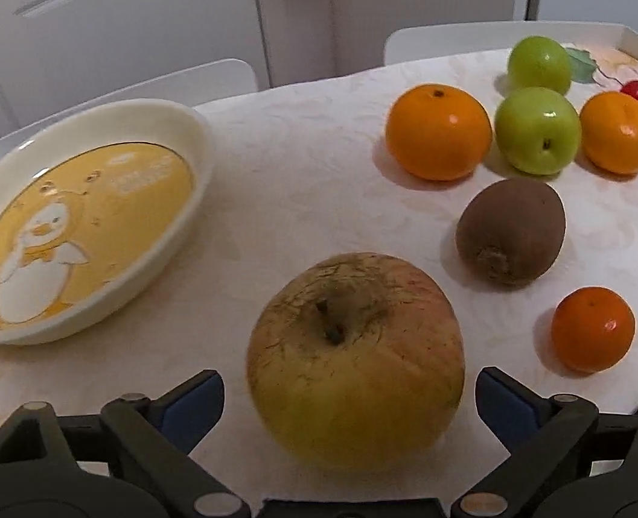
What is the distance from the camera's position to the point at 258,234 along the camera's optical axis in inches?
9.33

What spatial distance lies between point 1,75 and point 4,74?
11 millimetres

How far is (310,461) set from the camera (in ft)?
0.412

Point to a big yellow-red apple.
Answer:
(355, 362)

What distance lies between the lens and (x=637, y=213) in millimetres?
220

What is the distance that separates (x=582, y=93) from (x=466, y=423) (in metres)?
0.306

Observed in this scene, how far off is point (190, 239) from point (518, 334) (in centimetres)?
17.4

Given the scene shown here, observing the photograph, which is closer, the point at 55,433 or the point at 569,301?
the point at 55,433

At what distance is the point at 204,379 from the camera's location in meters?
0.128

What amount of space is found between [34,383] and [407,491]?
18.2 centimetres

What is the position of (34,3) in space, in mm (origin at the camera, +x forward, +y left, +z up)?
(831, 729, 646)

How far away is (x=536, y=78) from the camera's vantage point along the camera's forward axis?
0.917 feet

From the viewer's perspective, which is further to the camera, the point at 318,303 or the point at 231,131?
the point at 231,131

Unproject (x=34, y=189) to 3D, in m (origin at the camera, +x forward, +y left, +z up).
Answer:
(0.281, 0.210, 0.052)

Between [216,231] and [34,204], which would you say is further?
[34,204]

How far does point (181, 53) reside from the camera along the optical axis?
107.5 centimetres

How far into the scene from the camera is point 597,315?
0.152 meters

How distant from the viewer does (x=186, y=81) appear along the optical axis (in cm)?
30.7
